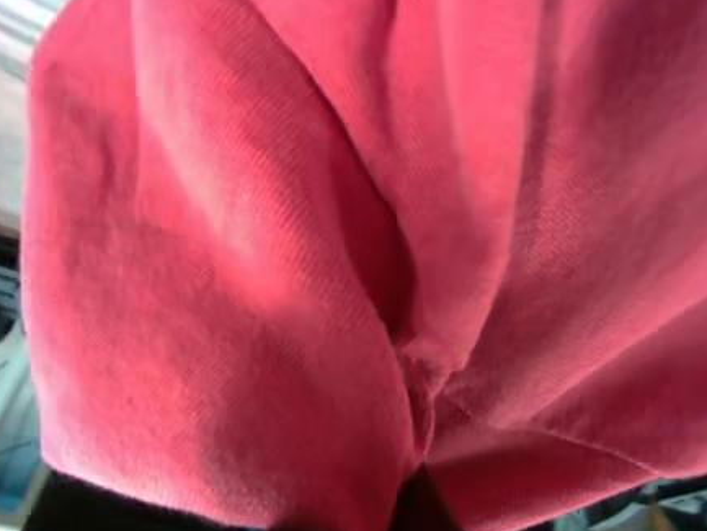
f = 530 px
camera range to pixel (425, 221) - 12 centimetres.
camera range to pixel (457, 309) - 12 centimetres.
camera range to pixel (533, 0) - 11 centimetres.
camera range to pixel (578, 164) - 12 centimetres.
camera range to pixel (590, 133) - 12 centimetres.
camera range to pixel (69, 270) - 11 centimetres.
